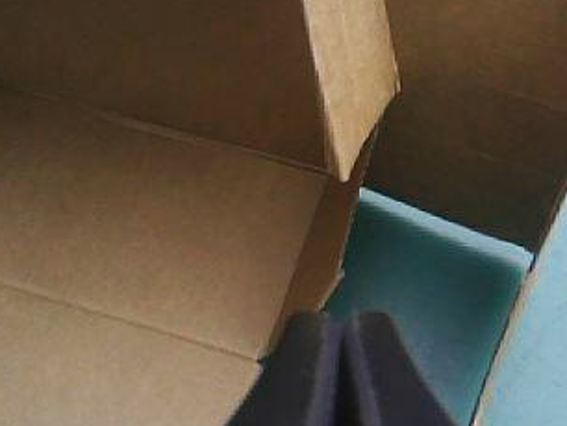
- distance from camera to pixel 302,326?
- Around 11.4cm.
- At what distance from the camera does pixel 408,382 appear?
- Around 10.0cm.
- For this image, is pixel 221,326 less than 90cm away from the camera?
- Yes.
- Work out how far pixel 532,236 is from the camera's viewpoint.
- Around 42.1cm.
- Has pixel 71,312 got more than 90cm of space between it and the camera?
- No.
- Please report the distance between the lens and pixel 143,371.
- Around 39.9cm.
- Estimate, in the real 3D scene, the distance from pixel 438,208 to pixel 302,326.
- Around 32.6cm.
